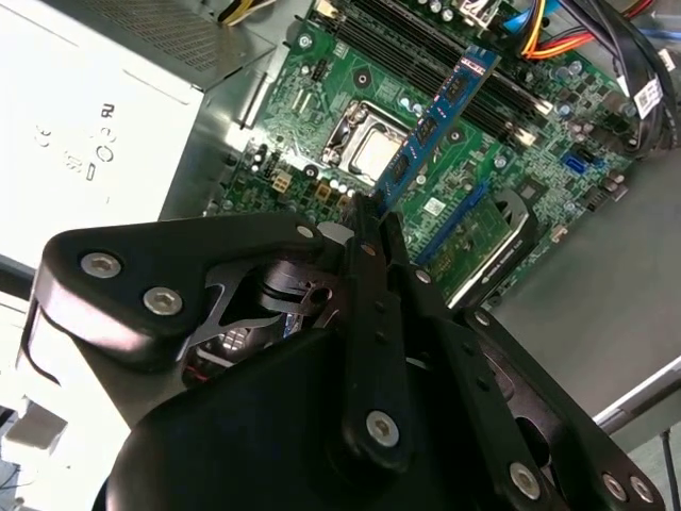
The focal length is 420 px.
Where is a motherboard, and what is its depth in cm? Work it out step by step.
Pixel: (530, 159)
Edge pixels: (279, 74), (602, 205)
Size in pixels = √((602 - 279)² + (205 - 74)²) = 349 px
True size ≈ 24.7 cm
Distance = focal length × true size / size in pixels = 420 × 24.7 / 349 = 29.7 cm
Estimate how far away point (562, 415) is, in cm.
9.6
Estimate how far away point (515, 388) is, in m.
0.106
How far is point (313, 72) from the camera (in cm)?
27.7
